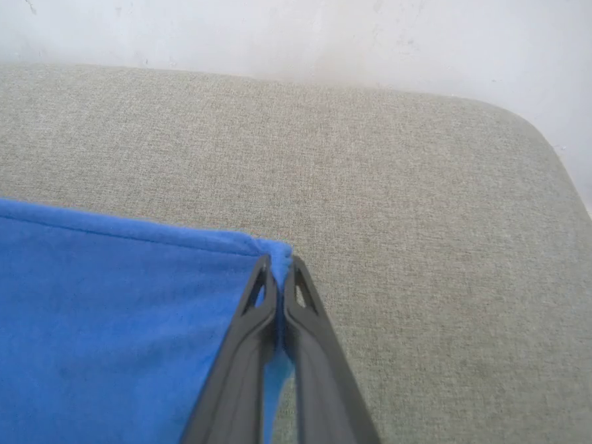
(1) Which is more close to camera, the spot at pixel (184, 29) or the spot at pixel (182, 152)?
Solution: the spot at pixel (182, 152)
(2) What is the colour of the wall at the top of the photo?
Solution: White
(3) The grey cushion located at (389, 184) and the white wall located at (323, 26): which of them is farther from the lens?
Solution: the white wall
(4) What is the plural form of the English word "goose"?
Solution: The plural form of "goose" is "geese".
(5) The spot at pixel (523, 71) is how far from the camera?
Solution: 39 centimetres
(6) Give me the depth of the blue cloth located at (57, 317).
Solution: 15 centimetres
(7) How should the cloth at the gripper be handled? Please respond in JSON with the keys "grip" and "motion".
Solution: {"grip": "Pinch the fabric securely between the fingers", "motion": "Move slowly and smoothly to avoid slipping or bunching"}
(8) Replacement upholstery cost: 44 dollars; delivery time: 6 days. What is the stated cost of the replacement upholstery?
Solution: 44 dollars
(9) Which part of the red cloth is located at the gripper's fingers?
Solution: The cloth is blue rather than red, and its corner is located at the gripper's fingers.
